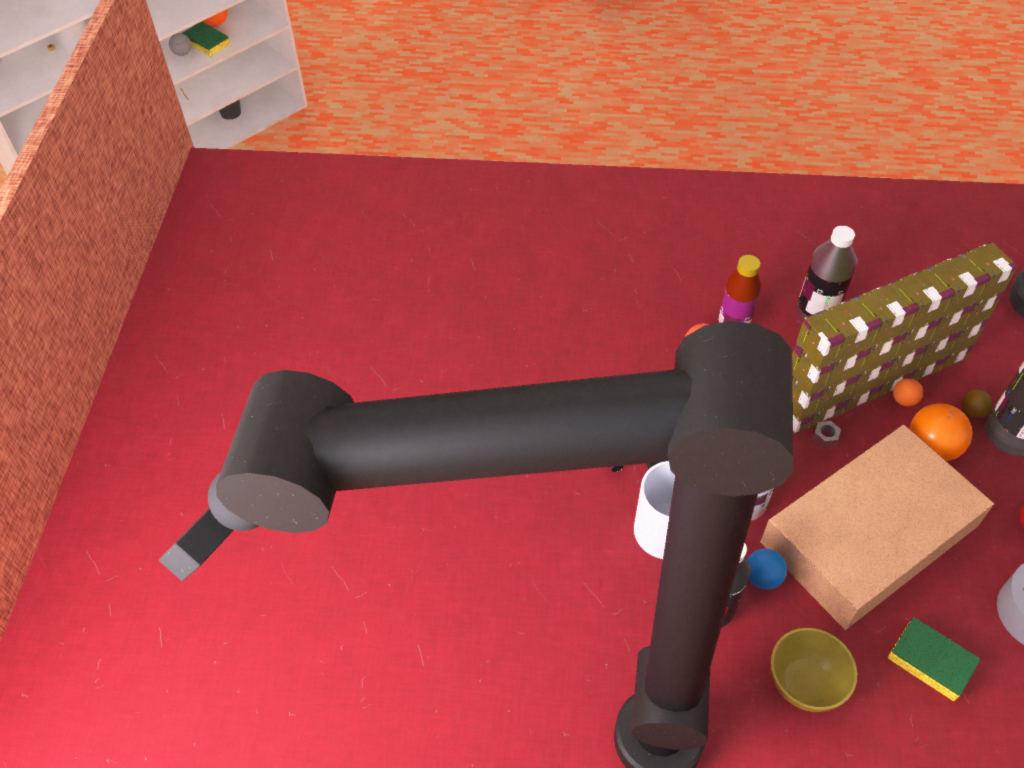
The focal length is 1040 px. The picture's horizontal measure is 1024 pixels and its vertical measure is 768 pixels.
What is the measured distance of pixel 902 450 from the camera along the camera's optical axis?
1.370 meters

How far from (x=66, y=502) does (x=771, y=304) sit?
105.7 cm

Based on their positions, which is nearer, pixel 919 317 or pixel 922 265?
pixel 919 317

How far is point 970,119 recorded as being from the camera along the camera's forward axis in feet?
9.747

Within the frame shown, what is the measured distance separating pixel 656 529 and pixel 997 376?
0.602 m

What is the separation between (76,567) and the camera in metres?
1.348

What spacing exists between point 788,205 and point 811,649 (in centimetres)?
78.3

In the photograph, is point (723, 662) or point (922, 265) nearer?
point (723, 662)

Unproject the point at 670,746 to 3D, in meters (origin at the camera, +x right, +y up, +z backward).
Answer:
(0.166, -0.381, -1.094)

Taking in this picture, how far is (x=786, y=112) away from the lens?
117.98 inches

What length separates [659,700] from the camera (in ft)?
3.408

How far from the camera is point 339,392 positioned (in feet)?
2.380

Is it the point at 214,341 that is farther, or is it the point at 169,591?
the point at 214,341

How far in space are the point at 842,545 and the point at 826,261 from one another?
42.2 cm

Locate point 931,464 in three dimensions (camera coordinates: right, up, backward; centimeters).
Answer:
(54.6, -10.5, -135.7)

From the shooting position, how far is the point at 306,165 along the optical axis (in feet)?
5.902

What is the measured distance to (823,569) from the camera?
1.269 meters
